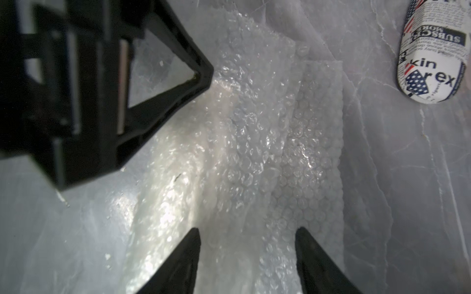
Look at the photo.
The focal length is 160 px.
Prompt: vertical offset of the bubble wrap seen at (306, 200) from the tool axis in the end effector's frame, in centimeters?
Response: 4.0 centimeters down.

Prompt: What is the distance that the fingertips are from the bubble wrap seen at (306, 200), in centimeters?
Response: 10.5 centimeters.

